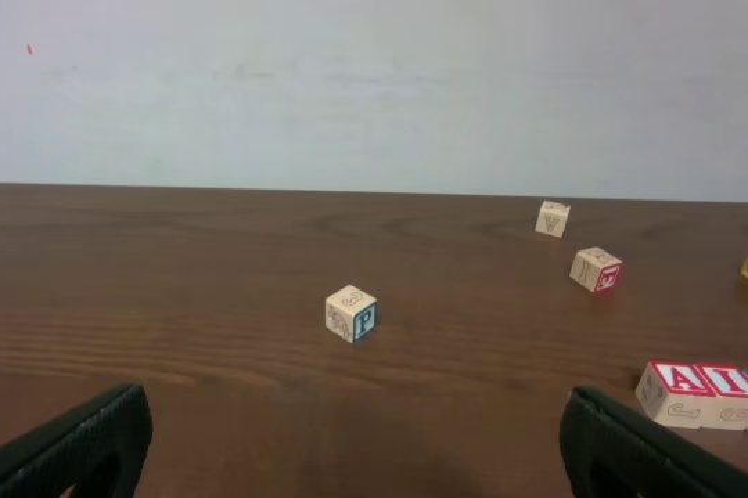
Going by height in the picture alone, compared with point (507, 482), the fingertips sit higher.
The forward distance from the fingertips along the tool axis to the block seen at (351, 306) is 9.0 inches.
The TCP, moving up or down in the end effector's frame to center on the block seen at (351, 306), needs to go 4.8 inches down.
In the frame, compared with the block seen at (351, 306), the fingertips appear lower.
